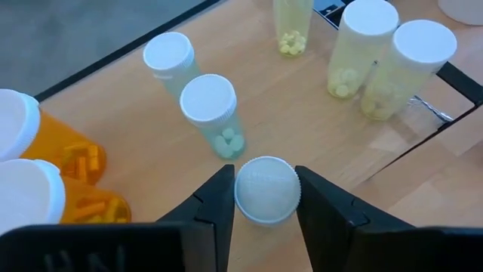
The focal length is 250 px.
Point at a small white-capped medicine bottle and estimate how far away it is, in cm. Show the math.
Pixel: (208, 95)
Endpoints: (200, 130), (236, 100)
Size in pixels = √((236 − 200)² + (130 − 100)²) = 47 px
Real size ≈ 2.3 cm
Distance from the camera = focal length × real size / size in pixels = 250 × 2.3 / 47 = 12.2 cm
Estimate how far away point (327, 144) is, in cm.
16.4
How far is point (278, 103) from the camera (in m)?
0.181
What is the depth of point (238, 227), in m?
0.151
